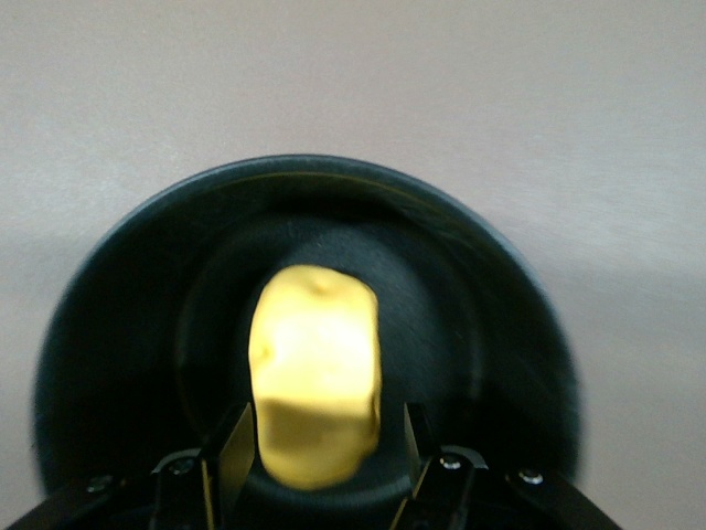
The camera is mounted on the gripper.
* **estimated width of the potato @ (314, 370):** 5.2 cm
* **the potato @ (314, 370) real-world length:** 9.2 cm
* **the potato @ (314, 370) depth estimate:** 16.7 cm
